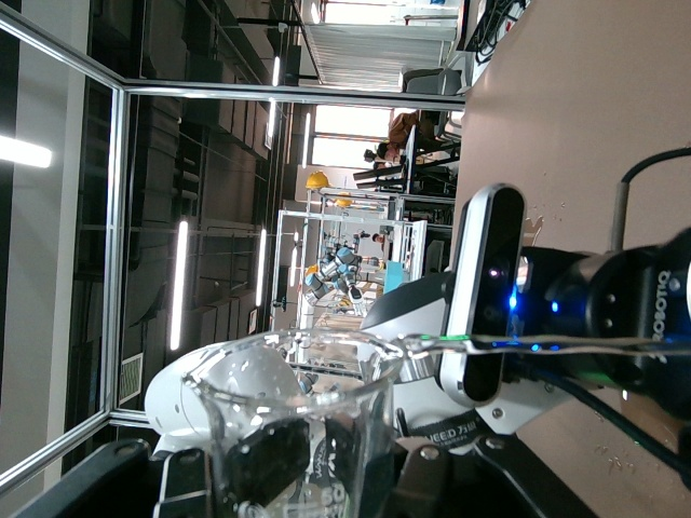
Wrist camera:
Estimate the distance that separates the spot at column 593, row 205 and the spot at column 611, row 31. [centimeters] Close to 20 centimeters.
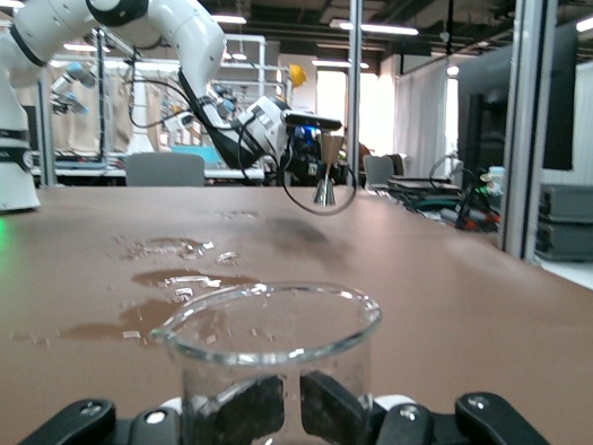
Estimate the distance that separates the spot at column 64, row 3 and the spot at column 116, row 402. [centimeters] Close to 88 centimeters.
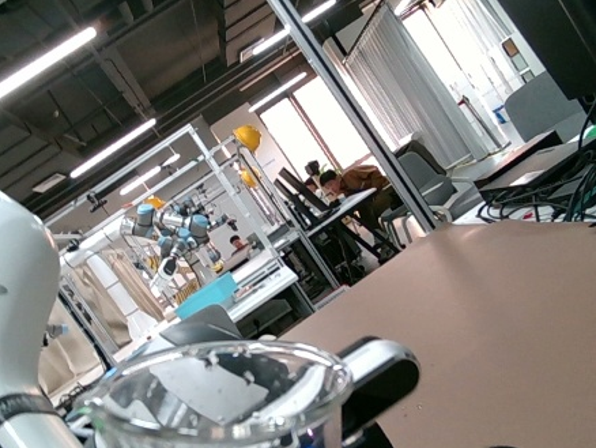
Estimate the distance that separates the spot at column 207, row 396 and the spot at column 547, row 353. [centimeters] Close to 53 centimeters.
